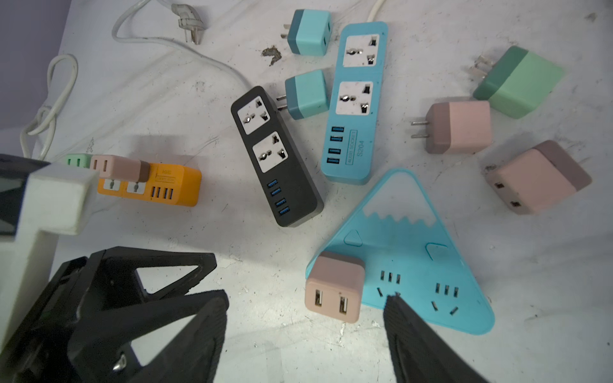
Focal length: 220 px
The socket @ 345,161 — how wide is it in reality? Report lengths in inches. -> ~1.9 inches
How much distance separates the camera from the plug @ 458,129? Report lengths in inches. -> ~7.6 inches
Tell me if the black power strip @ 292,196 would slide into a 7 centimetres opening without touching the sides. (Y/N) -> Y
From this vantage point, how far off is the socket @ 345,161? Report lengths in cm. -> ~21.4 centimetres
